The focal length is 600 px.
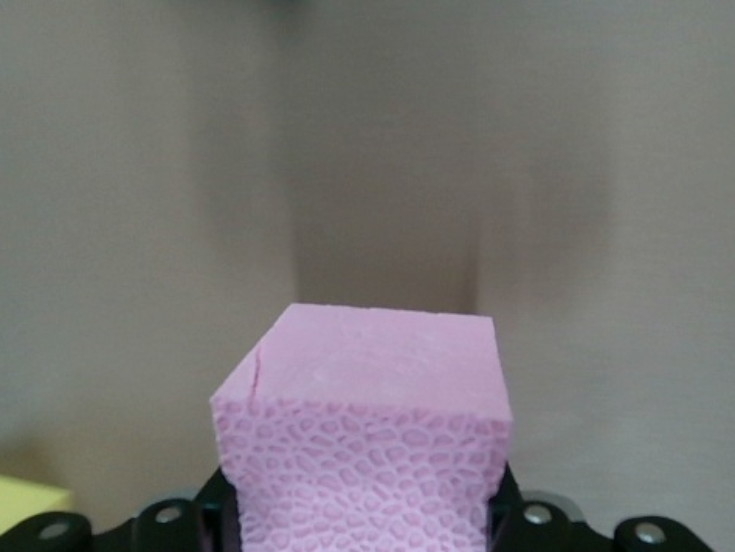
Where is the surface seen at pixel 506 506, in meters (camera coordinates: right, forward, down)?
(0.028, 0.121, 0.046)

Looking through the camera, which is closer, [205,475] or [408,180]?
[408,180]

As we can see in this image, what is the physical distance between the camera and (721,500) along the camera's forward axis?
0.197m

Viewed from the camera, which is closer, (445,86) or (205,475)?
(445,86)

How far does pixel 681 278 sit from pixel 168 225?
185 mm

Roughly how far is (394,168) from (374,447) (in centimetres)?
11.2

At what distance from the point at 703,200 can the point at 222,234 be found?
0.168 m

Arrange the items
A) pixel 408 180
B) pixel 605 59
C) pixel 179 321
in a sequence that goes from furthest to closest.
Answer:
pixel 179 321 → pixel 408 180 → pixel 605 59

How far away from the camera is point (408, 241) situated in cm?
21.1

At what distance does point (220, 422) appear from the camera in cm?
12.4

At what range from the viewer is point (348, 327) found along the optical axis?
0.161m

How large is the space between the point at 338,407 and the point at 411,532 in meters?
0.032

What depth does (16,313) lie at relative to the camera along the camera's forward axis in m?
0.261

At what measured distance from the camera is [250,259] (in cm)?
22.8

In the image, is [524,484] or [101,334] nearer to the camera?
[524,484]

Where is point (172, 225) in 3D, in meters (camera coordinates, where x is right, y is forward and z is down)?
(-0.074, 0.234, -0.019)

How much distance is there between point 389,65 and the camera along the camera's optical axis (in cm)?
20.2

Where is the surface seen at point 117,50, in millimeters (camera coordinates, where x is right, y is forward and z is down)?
(-94, 228, -85)

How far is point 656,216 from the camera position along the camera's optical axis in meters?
0.187

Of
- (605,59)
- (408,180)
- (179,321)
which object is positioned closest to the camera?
(605,59)

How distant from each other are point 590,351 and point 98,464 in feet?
0.674

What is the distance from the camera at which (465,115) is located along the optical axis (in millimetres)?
198
